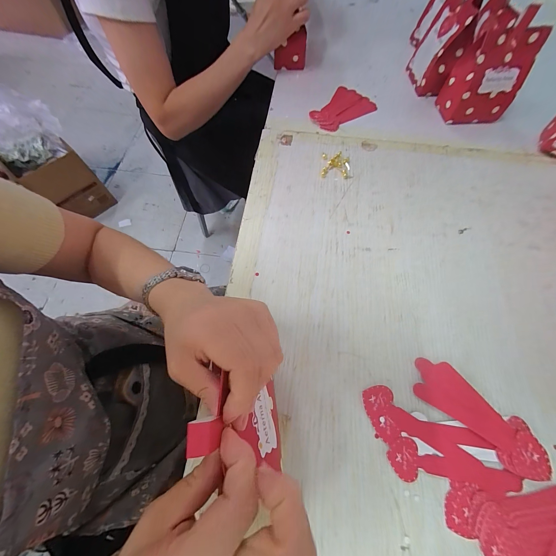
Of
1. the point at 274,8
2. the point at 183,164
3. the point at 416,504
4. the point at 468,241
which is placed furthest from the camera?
the point at 183,164

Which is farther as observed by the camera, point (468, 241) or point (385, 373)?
point (468, 241)

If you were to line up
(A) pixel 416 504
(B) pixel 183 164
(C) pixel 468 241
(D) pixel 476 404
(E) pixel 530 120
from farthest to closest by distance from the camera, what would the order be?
(B) pixel 183 164 → (E) pixel 530 120 → (C) pixel 468 241 → (D) pixel 476 404 → (A) pixel 416 504

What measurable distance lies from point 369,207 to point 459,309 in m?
0.176

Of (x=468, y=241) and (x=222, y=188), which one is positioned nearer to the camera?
(x=468, y=241)

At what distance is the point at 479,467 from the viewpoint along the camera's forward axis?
0.772 ft

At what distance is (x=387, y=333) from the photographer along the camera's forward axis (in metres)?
0.290

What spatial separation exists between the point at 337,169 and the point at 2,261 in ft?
1.341

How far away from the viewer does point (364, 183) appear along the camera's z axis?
0.385 meters

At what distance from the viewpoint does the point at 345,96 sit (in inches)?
18.19

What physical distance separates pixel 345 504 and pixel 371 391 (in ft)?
0.333

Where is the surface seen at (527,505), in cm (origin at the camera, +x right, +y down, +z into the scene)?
(22.7, 20.7, 22.4)

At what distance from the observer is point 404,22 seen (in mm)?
546

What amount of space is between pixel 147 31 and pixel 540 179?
0.676 metres

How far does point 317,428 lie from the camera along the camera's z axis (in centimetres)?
24.9

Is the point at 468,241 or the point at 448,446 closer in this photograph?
the point at 448,446

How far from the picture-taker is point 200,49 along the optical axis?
79.4 centimetres

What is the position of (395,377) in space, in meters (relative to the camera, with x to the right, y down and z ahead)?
(0.128, 0.108, 0.270)

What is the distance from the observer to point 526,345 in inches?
11.36

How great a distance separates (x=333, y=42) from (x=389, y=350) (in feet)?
2.082

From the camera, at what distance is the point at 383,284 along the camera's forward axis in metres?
0.317

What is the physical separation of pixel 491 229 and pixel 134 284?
0.467 m

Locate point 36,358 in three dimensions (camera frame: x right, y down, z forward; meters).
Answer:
(-0.207, 0.069, 0.212)
